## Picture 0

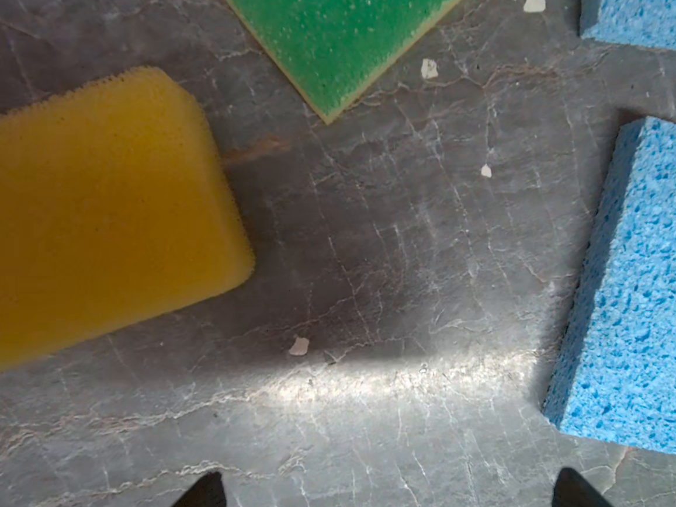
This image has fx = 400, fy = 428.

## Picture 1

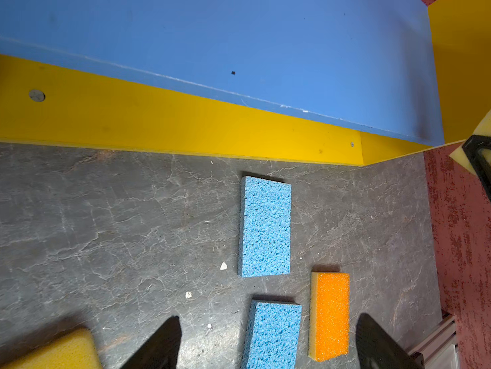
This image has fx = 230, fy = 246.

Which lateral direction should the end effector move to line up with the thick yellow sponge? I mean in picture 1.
Right.
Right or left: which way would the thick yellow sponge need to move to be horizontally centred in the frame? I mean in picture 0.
Right.
